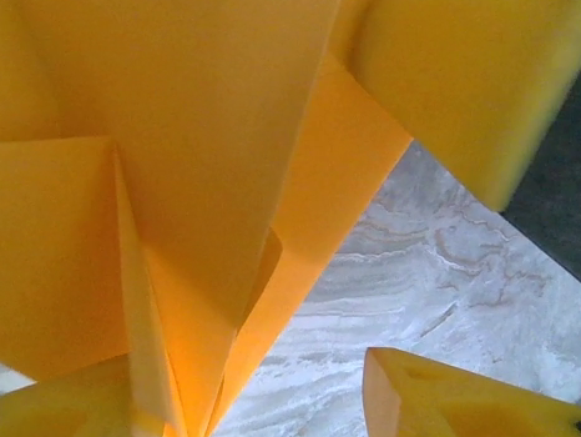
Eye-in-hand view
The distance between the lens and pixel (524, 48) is 0.067m.
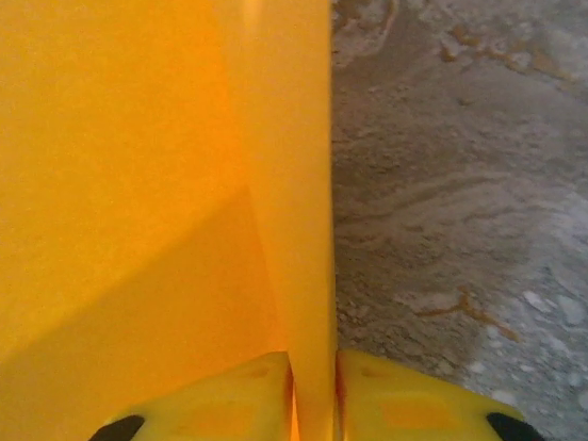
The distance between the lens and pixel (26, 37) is 0.104m.
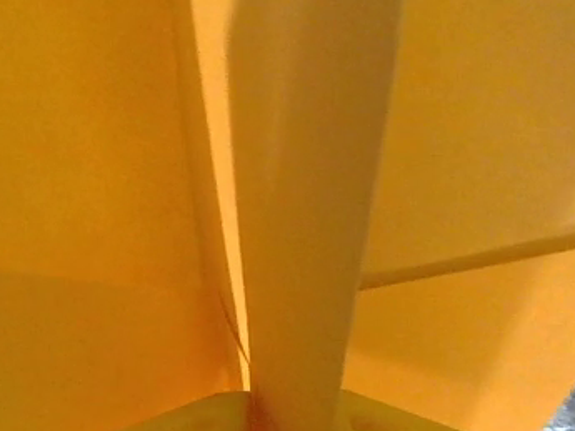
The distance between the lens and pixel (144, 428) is 0.077m.
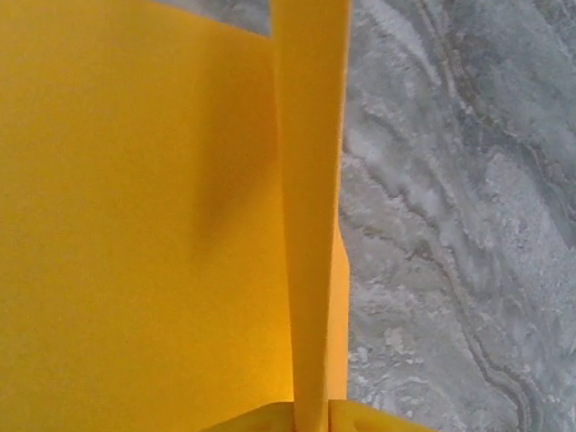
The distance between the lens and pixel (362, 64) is 0.156m.
